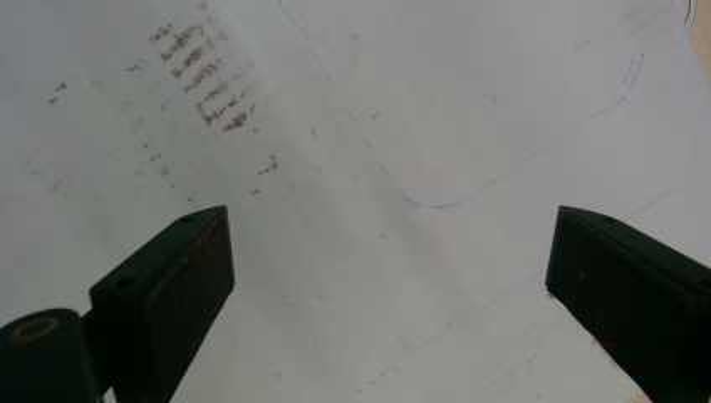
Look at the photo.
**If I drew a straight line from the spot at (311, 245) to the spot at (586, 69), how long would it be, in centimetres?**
22.6

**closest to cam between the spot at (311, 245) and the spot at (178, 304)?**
spot at (178, 304)

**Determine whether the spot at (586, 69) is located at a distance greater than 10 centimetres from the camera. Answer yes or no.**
Yes.

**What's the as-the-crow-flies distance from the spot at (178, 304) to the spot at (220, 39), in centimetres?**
21.0

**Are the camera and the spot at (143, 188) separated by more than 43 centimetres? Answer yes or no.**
No.

